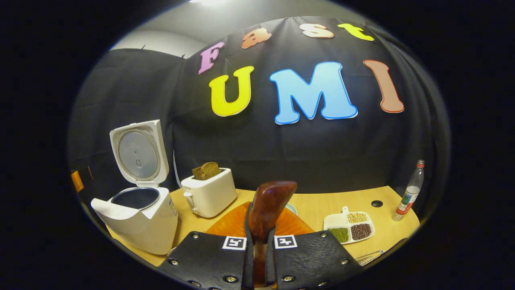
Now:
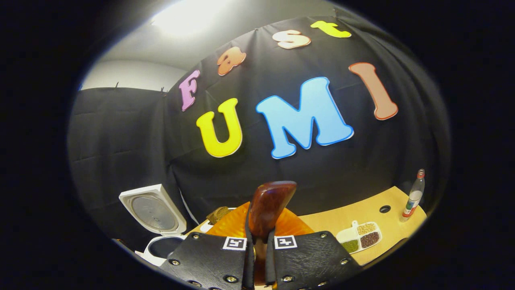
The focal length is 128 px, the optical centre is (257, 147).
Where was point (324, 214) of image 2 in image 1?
[313, 196]
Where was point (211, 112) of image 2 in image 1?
[226, 76]
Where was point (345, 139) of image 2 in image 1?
[348, 117]
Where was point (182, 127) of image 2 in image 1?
[193, 87]
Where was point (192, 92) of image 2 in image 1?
[212, 58]
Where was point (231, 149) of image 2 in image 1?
[236, 109]
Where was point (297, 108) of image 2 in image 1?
[308, 83]
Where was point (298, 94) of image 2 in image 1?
[312, 71]
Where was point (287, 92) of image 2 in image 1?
[302, 68]
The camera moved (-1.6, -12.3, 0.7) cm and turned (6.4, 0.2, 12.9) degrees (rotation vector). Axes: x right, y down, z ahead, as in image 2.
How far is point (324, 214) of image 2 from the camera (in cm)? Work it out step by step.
In image 1: (313, 196)
Lens distortion: too large to triangulate
Estimated depth ≈ 46.4 cm
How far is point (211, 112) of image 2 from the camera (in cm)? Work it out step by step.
In image 1: (226, 76)
Lens distortion: too large to triangulate
Estimated depth ≈ 67.3 cm
